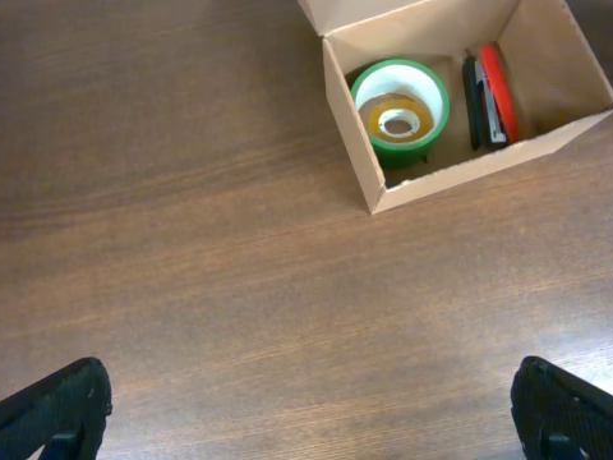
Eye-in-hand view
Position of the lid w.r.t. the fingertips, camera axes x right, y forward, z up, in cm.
(1.1, 25.5, 21.4)
